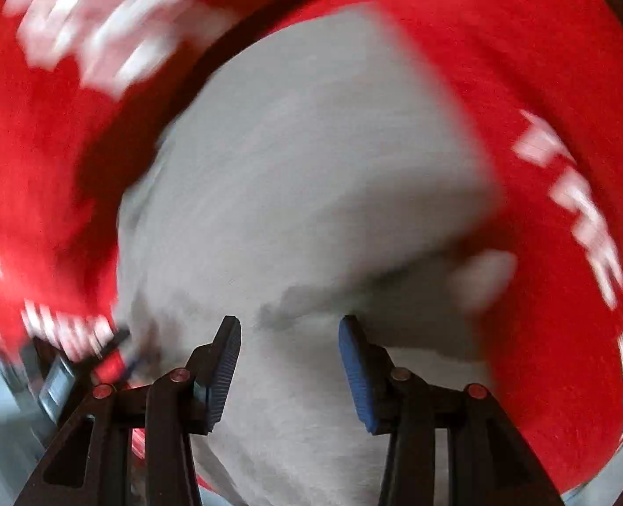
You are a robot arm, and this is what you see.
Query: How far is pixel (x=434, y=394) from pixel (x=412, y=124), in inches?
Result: It's about 4.6 in.
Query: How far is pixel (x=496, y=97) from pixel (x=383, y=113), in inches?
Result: It's about 2.4 in.
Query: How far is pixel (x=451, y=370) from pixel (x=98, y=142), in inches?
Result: It's about 12.3 in.
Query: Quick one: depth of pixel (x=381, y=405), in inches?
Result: It's roughly 2.7 in from the lens.
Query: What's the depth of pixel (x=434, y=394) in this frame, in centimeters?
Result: Somewhere near 7.2 cm.
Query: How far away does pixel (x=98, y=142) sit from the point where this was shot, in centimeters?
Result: That's 17.8 cm.
